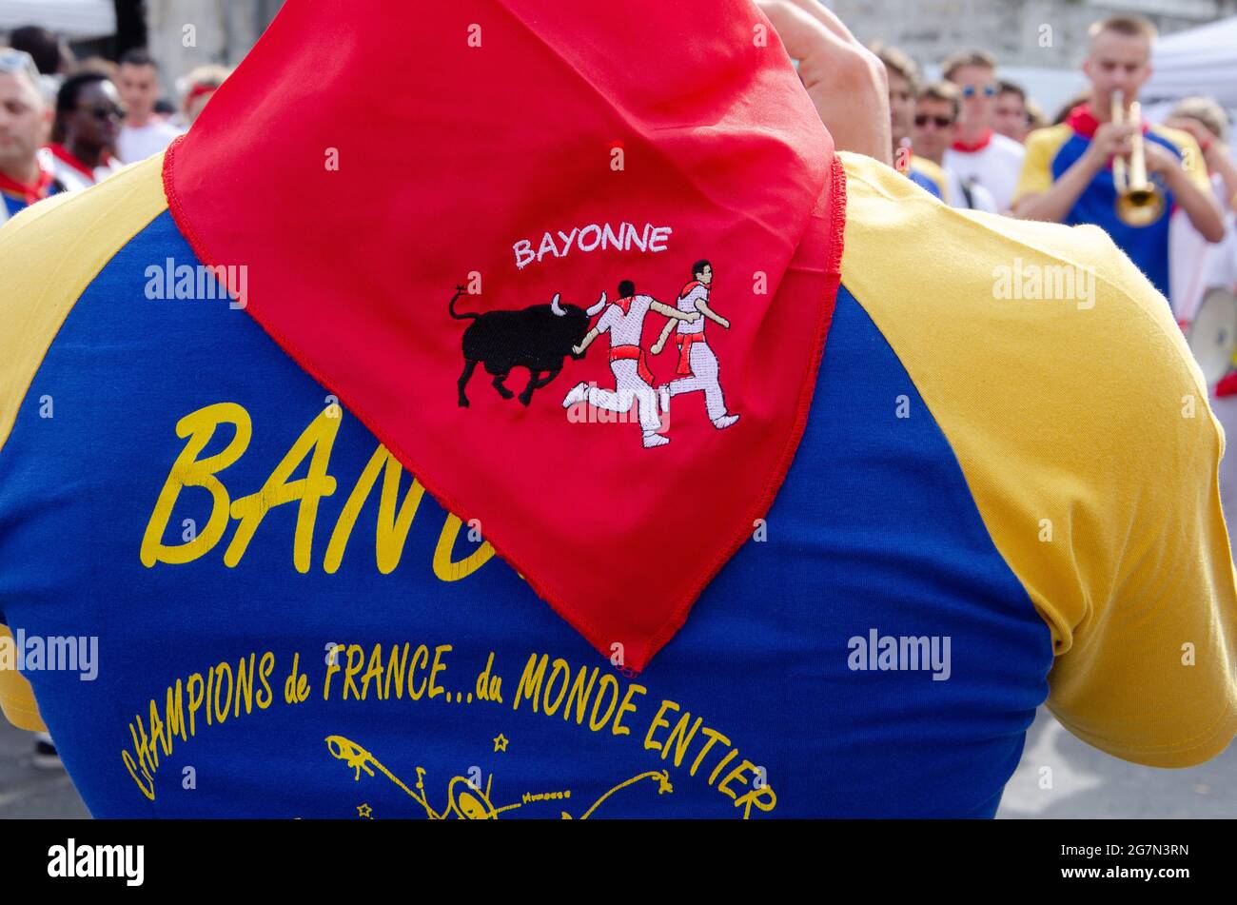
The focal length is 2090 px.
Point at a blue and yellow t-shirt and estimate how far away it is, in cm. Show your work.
Pixel: (1104, 190)
Edge pixels: (1031, 133), (1168, 227)
Size in the image = sqrt((1168 - 1031)^2 + (227 - 133)^2) = 166 px
True size ≈ 36.0 cm
Distance from the camera = focal length * true size / size in the image = 2090 * 36.0 / 166 = 453.3 cm
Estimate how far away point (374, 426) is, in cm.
209.5
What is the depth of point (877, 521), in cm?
208.4
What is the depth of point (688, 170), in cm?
208.6
